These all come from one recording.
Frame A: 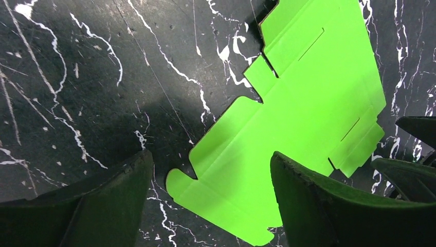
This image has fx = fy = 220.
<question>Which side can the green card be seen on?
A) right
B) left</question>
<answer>A)</answer>
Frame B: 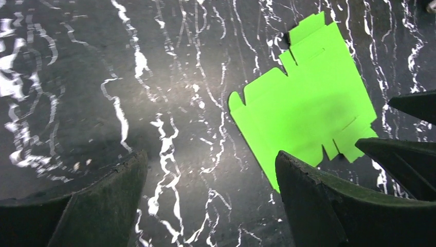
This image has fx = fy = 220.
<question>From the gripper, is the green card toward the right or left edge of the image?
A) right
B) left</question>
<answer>A)</answer>
